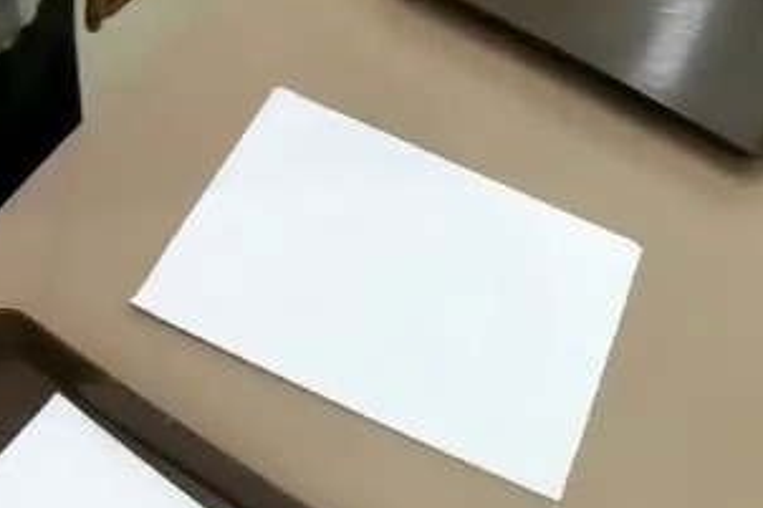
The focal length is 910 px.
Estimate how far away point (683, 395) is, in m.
0.63
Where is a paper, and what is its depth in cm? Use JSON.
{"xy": [430, 299], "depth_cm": 61.5}
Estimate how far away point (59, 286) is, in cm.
54.8
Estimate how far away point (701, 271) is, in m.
0.69
